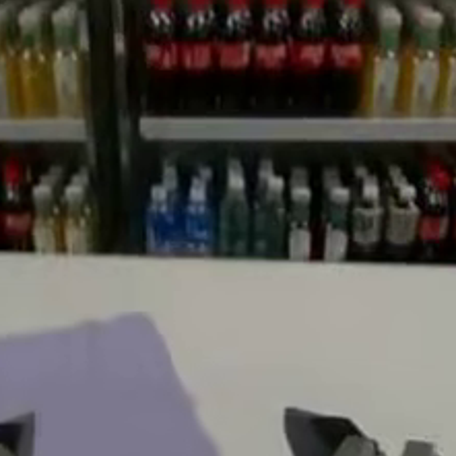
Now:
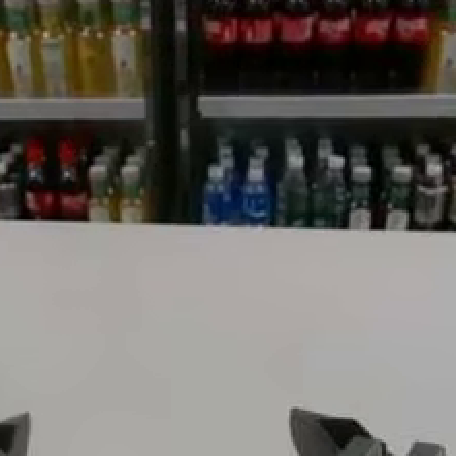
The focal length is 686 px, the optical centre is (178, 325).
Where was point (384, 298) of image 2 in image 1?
[282, 330]
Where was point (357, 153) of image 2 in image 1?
[298, 175]
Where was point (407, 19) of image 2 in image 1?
[341, 46]
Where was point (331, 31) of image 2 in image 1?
[268, 57]
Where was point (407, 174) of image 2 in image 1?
[345, 196]
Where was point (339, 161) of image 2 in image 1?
[279, 183]
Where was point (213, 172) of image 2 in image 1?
[156, 193]
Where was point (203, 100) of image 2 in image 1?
[144, 122]
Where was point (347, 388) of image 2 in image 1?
[232, 423]
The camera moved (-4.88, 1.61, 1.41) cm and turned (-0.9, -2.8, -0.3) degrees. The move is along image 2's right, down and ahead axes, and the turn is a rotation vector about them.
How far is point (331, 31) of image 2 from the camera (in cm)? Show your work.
Match in image 1: (268, 57)
Lens distortion: small
Without the rotation = (268, 57) rotated by (0.9, 2.8, 0.3) degrees = (304, 43)
Disparity in x = 304 - 331 = -27 px
Pixels from centre = 304 - 178 = 126 px
Depth = (focal length × move right - pixels from centre × move ahead) / disparity = (686 × (-4.88) - 126 × 1.41) / (-27) = (-3347.68 - 177.66) / (-27) = -3525.34 / (-27) = 130.6 cm
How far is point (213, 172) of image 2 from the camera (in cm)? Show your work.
Match in image 1: (156, 193)
Lens distortion: small
Without the rotation = (156, 193) rotated by (0.9, 2.8, 0.3) degrees = (190, 182)
Disparity in x = 190 - 213 = -23 px
Pixels from centre = 190 - 178 = 12 px
Depth = (focal length × move right - pixels from centre × move ahead) / disparity = (686 × (-4.88) - 12 × 1.41) / (-23) = (-3347.68 - 16.92) / (-23) = -3364.6 / (-23) = 146.3 cm
